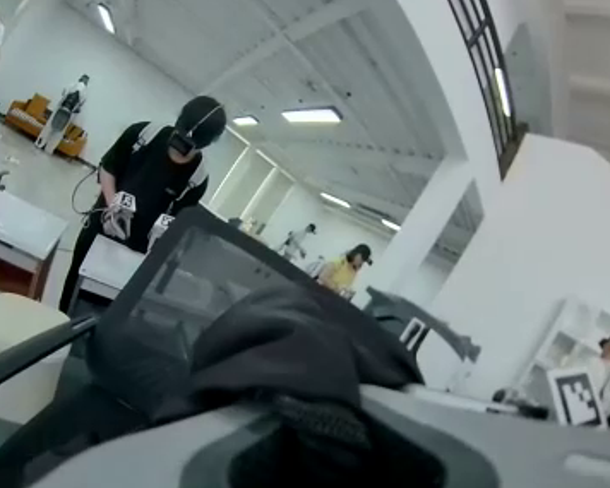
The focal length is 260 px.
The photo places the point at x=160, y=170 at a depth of 1.1 m.
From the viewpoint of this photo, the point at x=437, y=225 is 2.0 m away.
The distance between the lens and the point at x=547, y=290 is 1.8 m.
